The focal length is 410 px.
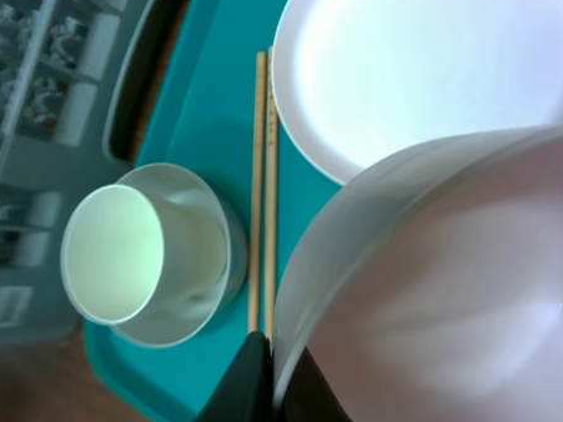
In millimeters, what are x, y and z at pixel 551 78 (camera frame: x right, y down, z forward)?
(145, -71, 218)

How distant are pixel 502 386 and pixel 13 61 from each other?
479 millimetres

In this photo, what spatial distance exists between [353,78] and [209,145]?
119 millimetres

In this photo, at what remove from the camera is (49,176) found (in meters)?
0.287

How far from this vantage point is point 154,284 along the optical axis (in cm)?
21.0

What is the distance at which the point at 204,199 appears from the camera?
263 millimetres

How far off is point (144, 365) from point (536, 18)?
35.1 cm

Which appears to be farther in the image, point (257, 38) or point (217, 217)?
point (257, 38)

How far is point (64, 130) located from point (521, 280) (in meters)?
0.292

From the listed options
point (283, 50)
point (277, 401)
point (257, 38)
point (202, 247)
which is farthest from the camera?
point (257, 38)

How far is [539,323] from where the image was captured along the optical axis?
0.470ft

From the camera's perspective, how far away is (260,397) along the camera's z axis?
67mm

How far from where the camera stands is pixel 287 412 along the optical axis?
0.061m

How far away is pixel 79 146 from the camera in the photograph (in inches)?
11.79

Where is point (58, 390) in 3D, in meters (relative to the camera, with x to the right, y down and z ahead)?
(-0.200, 0.160, 0.356)

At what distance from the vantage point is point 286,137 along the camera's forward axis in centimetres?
28.3

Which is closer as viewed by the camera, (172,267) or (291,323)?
(291,323)

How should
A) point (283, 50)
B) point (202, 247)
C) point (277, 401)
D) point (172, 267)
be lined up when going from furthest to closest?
point (283, 50)
point (202, 247)
point (172, 267)
point (277, 401)

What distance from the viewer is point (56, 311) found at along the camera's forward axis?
0.328 m

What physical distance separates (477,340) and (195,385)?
0.716ft

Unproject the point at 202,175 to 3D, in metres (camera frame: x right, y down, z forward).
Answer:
(-0.061, -0.027, 0.310)

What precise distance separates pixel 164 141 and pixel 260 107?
3.50 inches

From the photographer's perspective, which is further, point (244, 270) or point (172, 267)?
point (244, 270)
